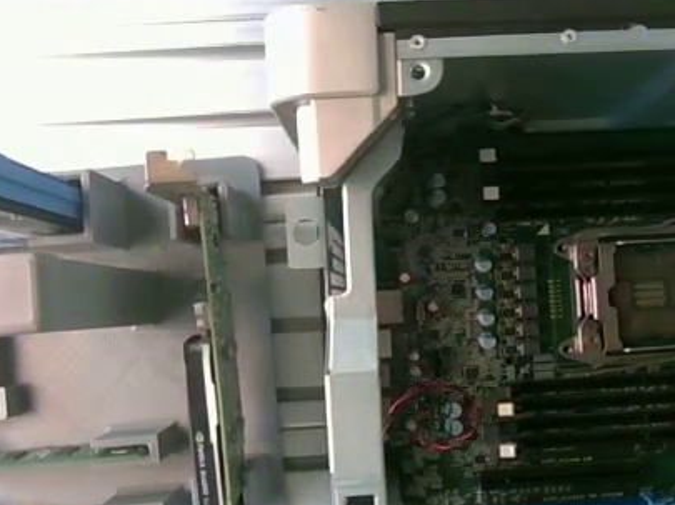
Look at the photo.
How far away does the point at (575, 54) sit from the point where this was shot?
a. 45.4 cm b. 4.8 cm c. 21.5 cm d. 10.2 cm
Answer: c
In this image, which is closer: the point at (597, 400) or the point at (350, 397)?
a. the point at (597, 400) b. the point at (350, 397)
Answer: b
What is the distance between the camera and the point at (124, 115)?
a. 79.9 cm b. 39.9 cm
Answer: b
